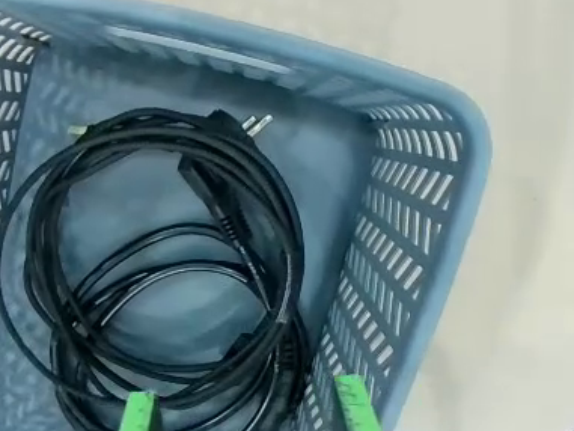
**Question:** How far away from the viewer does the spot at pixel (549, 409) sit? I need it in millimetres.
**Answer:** About 366 mm.

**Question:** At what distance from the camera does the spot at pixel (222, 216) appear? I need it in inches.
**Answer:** Maybe 11.5 in.

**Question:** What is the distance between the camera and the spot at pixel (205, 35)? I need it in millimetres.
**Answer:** I'd estimate 174 mm.

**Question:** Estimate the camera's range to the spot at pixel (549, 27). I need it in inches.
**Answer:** I'd say 11.9 in.

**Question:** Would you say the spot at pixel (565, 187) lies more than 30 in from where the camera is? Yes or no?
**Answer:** No.

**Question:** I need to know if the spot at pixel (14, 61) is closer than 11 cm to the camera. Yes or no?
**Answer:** No.

